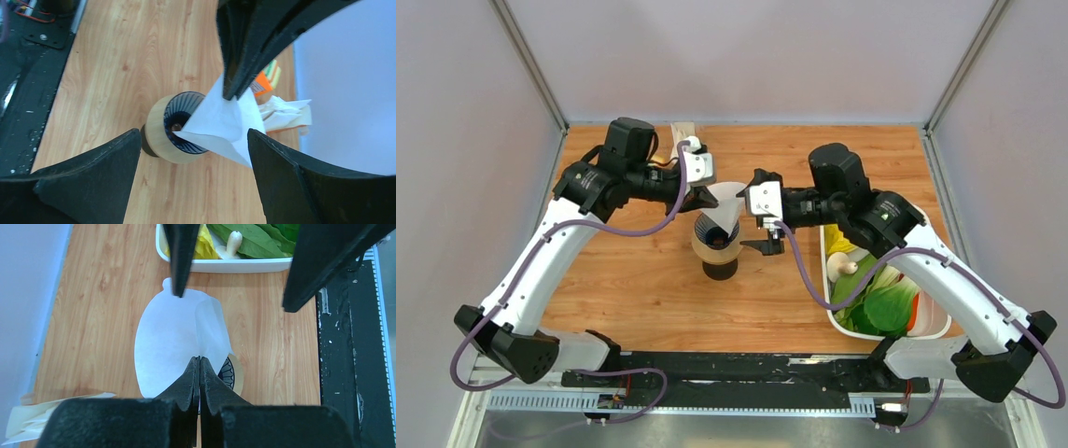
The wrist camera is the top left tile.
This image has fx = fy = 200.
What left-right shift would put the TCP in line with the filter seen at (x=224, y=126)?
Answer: Right 32 millimeters
